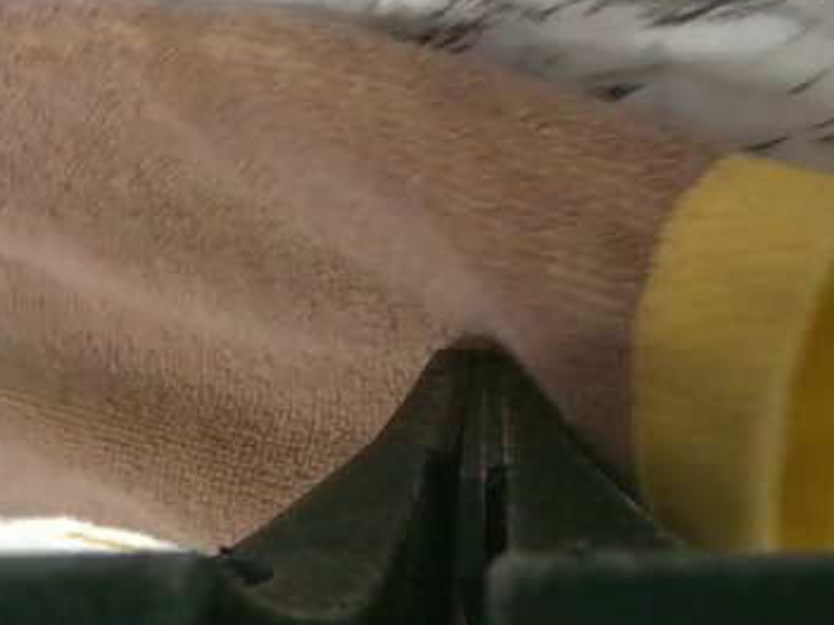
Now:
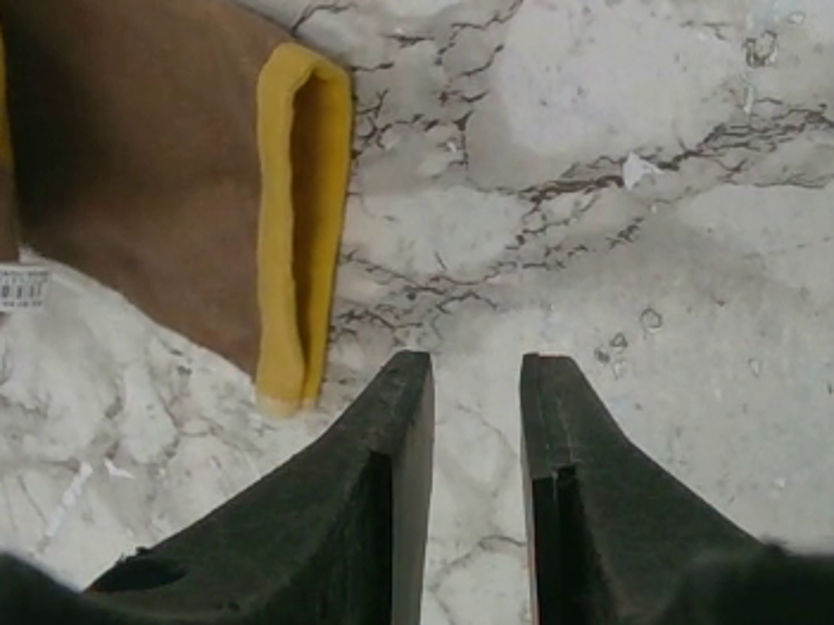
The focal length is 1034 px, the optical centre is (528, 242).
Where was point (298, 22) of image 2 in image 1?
out of view
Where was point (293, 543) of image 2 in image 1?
on the gripper
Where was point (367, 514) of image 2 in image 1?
on the gripper
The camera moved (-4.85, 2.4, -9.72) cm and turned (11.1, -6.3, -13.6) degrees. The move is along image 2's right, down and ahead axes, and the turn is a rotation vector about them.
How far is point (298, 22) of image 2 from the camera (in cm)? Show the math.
Same point in image 1: out of view, so can't triangulate
Estimated depth ≈ 30.5 cm
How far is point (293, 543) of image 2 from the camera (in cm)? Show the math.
Same point in image 1: it moves with the camera, so can't triangulate
Estimated depth ≈ 7.9 cm
